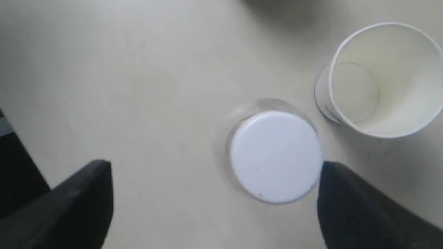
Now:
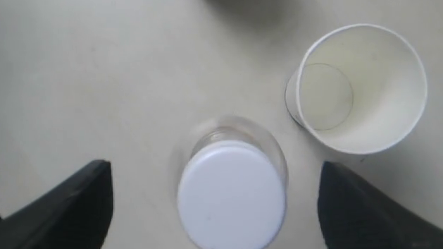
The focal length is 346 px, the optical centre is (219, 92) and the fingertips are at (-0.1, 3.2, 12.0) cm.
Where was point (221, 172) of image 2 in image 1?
[267, 133]
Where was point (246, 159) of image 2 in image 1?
[289, 122]
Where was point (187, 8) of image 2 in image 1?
[227, 10]
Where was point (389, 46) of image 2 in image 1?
[416, 44]
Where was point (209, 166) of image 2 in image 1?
[257, 128]
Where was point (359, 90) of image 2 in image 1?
[386, 88]
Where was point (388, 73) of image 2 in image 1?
[414, 70]
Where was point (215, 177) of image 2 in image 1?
[262, 137]
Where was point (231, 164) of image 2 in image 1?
[275, 127]
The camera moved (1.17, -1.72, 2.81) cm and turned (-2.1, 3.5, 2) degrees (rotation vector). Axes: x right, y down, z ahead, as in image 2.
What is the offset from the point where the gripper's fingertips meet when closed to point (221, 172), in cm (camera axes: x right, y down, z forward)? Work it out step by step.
In image 1: (267, 133)
Lens distortion: small
With the camera's turn undone = (267, 133) rotated by (2.1, -3.5, -2) degrees = (247, 119)
Parallax in y = 119 - 172 = -53 px
Pixels from centre = 119 - 92 = 27 px
Depth = (focal length · move down - pixels from centre · move ahead) / parallax = (346 · (-1.72) - 27 · 2.81) / (-53) = (-595.12 - 75.87) / (-53) = -670.99 / (-53) = 12.7 cm
Right of the camera = (x - centre x) · depth / focal length = (221 - 219) · 12.7 / 346 = 0.1 cm
Down from the camera = (y - centre y) · depth / focal length = (172 - 92) · 12.7 / 346 = 2.9 cm
From the fingertips = (right, down, depth) - fingertips = (0.1, 2.9, 12.7) - (-0.1, 3.2, 12.0) = (0.2, -0.3, 0.7) cm
Between the fingers? maybe
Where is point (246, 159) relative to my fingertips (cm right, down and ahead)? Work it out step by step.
In image 1: (289, 122)
Lens distortion: small
With the camera's turn undone = (289, 122) rotated by (2.1, -3.5, -2) degrees = (268, 107)
Parallax in y = 107 - 159 = -52 px
Pixels from centre = 107 - 92 = 15 px
Depth = (focal length · move down - pixels from centre · move ahead) / parallax = (346 · (-1.72) - 15 · 2.81) / (-52) = (-595.12 - 42.15) / (-52) = -637.27 / (-52) = 12.3 cm
Right of the camera = (x - centre x) · depth / focal length = (246 - 219) · 12.3 / 346 = 1.0 cm
Down from the camera = (y - centre y) · depth / focal length = (159 - 92) · 12.3 / 346 = 2.4 cm
From the fingertips = (right, down, depth) - fingertips = (1.0, 2.4, 12.3) - (-0.1, 3.2, 12.0) = (1.1, -0.8, 0.3) cm
Between the fingers? yes
